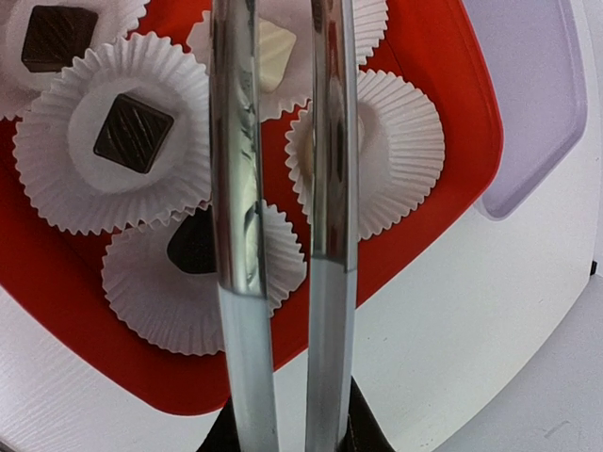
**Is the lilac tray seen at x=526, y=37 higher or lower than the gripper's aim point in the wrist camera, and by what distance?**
143 millimetres up in the wrist view.

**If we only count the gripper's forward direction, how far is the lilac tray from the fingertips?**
167 millimetres ahead.

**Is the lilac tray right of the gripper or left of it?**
I'm going with right.

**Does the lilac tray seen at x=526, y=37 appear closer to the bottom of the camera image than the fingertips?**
No.

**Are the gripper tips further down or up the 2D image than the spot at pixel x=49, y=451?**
In the 2D image, the gripper tips appear further up.

